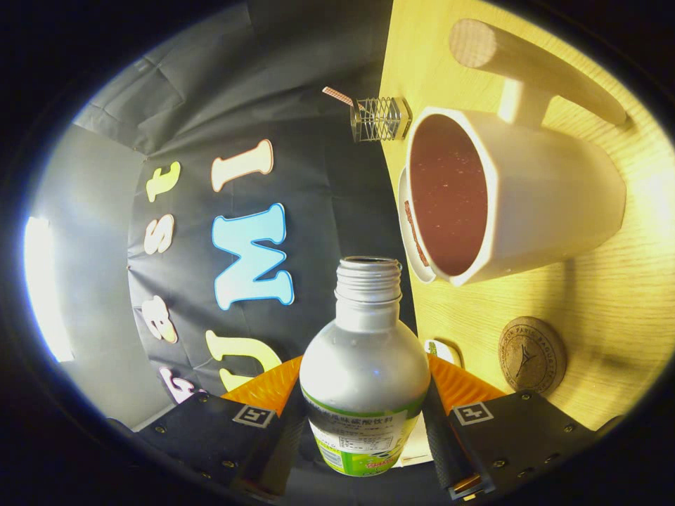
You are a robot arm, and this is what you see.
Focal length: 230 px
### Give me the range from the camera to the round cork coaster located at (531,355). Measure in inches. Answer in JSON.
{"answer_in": 4.5}

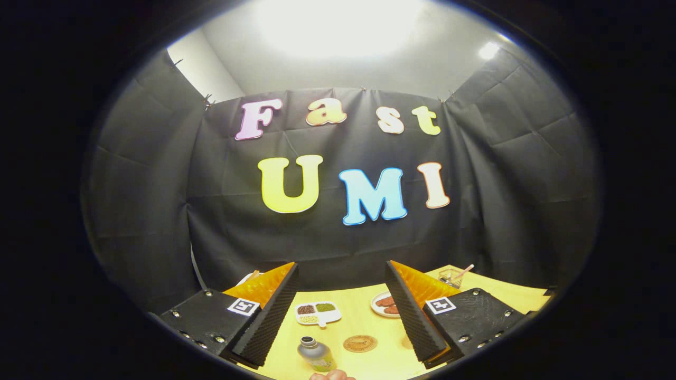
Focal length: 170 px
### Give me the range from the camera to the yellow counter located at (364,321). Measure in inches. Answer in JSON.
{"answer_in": 15.7}

